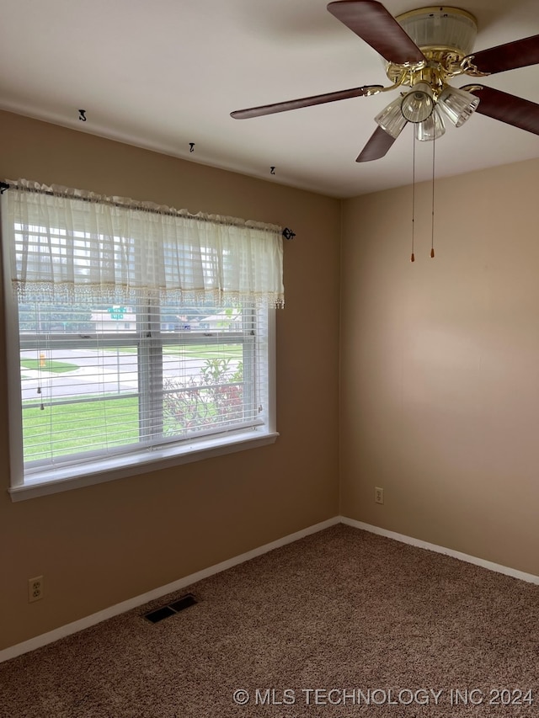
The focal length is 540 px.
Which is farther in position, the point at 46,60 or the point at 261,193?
the point at 261,193

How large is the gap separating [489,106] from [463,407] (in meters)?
2.11

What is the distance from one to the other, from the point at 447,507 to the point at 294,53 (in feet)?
9.33

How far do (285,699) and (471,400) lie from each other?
2.03 metres

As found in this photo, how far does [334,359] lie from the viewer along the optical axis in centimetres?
407

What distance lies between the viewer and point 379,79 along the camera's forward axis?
208cm

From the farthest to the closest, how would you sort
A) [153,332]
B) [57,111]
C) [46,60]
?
[153,332], [57,111], [46,60]

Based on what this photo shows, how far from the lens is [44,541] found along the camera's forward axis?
2539 millimetres

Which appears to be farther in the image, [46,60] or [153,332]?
[153,332]

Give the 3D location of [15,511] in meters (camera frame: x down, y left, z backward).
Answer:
(0.69, 1.16, -2.45)

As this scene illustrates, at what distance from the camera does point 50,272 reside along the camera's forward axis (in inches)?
97.0

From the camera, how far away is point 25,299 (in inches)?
94.9

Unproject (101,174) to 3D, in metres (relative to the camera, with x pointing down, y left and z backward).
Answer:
(-0.92, 0.84, -2.68)

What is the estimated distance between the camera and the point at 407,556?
3.49 meters

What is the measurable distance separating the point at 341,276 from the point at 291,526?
6.13 ft

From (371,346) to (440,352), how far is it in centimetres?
54

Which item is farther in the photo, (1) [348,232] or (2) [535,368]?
(1) [348,232]

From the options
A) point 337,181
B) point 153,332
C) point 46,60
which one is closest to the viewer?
point 46,60

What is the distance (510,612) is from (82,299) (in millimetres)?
2711

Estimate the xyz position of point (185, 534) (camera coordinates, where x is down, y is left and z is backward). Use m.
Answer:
(1.02, 0.49, -3.12)

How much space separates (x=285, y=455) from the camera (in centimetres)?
371

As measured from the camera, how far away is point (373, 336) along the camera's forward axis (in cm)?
388

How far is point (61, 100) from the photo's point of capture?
2.26m
